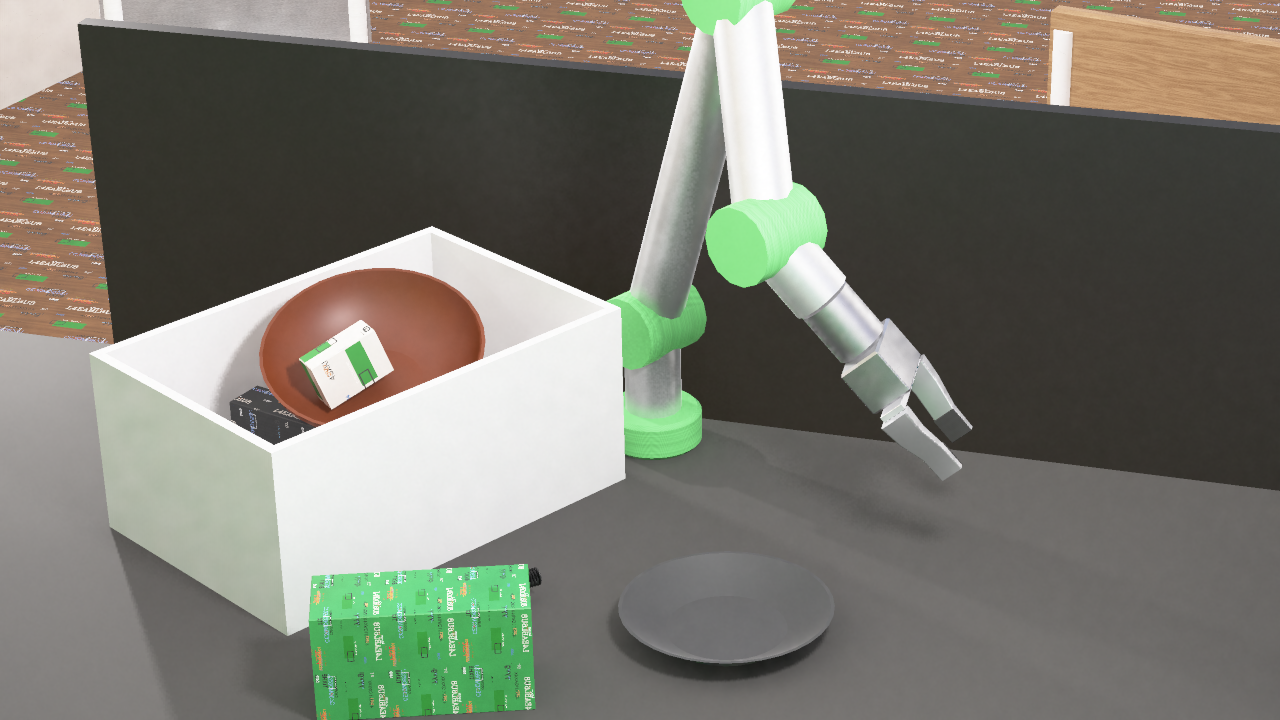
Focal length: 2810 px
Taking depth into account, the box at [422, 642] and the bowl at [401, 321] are 42 cm apart.
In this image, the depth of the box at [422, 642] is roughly 216 cm.
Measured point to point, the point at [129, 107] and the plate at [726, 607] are 105 cm apart.
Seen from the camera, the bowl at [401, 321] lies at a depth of 250 cm.
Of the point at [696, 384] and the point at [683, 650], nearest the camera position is the point at [683, 650].
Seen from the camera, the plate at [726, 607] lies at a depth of 232 cm.
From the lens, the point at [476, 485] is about 240 cm away.
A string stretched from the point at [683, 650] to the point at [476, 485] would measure 26 cm.
